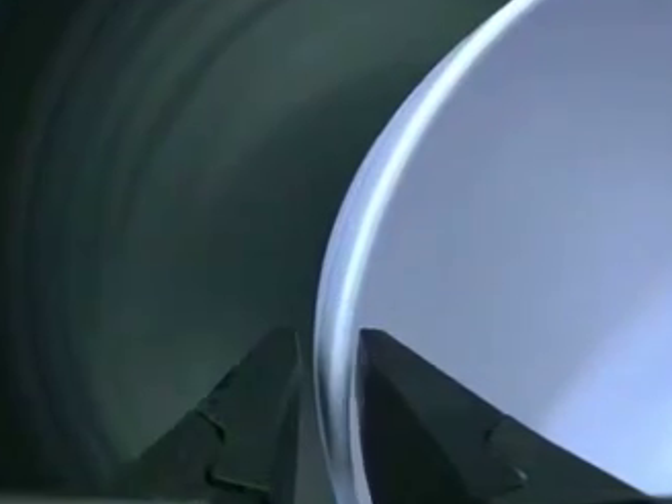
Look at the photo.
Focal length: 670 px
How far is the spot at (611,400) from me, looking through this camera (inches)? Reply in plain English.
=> In this image, the depth of the spot at (611,400) is roughly 6.1 in.
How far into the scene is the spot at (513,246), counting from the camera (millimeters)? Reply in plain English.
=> The spot at (513,246) has a depth from the camera of 138 mm.
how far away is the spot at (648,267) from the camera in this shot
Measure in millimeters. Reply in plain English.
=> The spot at (648,267) appears at a camera distance of 154 mm.
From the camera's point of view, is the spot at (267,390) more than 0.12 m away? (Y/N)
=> N
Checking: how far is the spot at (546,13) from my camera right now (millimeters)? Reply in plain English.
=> Along the camera's viewing axis, the spot at (546,13) is 113 mm out.
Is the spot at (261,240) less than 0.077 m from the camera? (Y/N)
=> N
